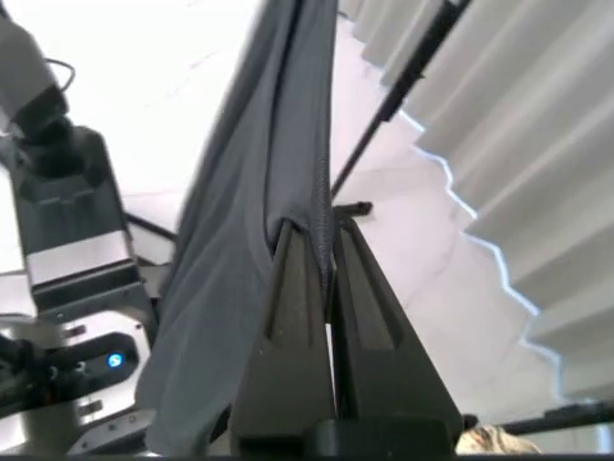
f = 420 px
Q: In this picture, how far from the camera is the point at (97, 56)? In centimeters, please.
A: I'd estimate 141.3 centimeters.
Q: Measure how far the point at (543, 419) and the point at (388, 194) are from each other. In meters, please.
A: About 0.936 meters, straight-line.
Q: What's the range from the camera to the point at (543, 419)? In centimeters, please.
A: It's roughly 73.9 centimeters from the lens.
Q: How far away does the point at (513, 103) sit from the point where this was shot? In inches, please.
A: The point at (513, 103) sits about 54.9 inches away.
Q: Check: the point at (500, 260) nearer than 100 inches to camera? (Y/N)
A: Y
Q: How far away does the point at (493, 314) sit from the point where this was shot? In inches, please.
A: I'd estimate 55.5 inches.
